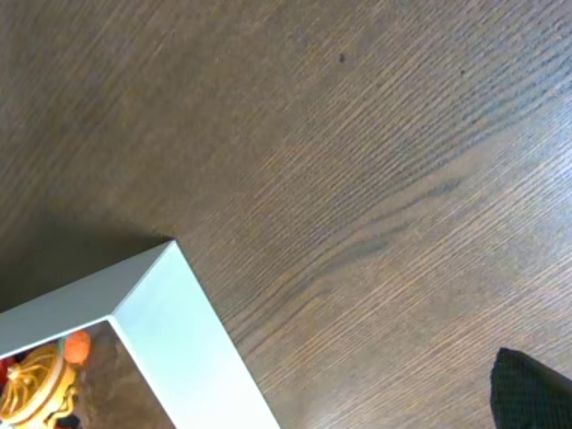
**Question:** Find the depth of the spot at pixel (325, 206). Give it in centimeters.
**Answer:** roughly 28 centimeters

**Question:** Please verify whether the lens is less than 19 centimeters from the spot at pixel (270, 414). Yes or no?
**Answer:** no

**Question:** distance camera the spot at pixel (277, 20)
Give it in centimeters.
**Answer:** roughly 25 centimeters

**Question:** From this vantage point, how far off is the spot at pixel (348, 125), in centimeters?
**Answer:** roughly 27 centimeters

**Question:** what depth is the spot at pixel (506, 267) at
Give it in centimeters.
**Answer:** roughly 29 centimeters

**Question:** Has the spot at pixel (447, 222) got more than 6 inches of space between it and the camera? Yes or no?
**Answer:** yes

